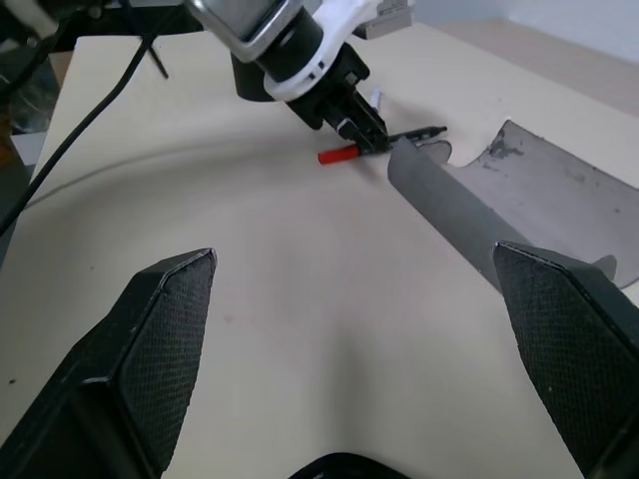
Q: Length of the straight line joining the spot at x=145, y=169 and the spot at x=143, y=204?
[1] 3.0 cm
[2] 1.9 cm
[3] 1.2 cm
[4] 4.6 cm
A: [4] 4.6 cm
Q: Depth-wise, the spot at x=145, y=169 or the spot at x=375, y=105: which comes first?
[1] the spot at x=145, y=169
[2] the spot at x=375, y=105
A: [1] the spot at x=145, y=169
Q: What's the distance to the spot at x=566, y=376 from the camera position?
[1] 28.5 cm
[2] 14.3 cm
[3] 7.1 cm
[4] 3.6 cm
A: [3] 7.1 cm
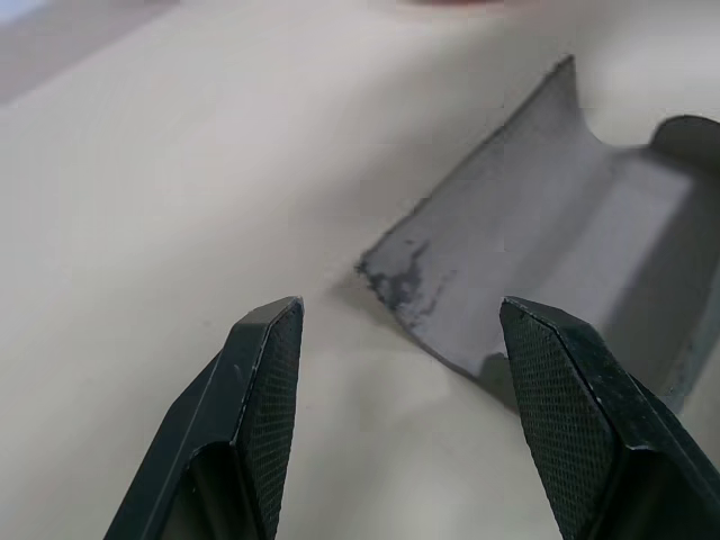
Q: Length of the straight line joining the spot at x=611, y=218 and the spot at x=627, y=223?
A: 0.7 cm
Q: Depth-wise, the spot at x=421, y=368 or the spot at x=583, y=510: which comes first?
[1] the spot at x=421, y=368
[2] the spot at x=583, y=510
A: [2] the spot at x=583, y=510
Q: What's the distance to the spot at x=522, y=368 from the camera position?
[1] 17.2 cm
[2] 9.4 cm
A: [2] 9.4 cm
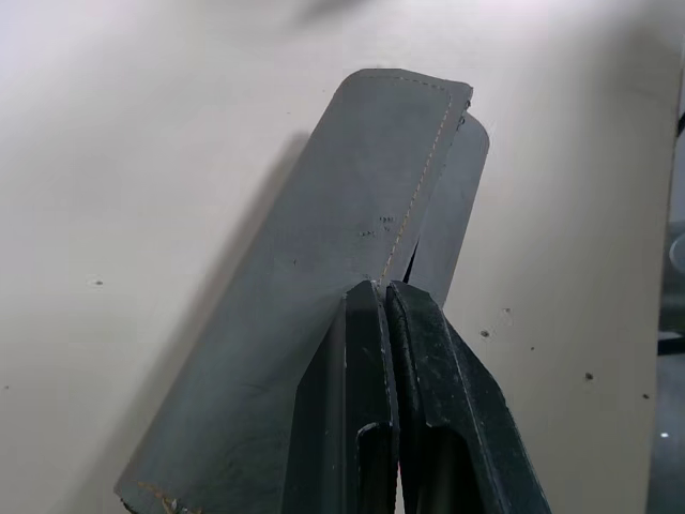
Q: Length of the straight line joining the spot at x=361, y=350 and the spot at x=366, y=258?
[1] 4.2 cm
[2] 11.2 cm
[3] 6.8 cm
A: [1] 4.2 cm
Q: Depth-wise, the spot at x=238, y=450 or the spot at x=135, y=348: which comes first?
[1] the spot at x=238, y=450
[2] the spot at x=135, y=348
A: [1] the spot at x=238, y=450
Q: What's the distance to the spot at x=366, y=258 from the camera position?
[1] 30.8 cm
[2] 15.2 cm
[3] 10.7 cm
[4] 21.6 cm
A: [3] 10.7 cm
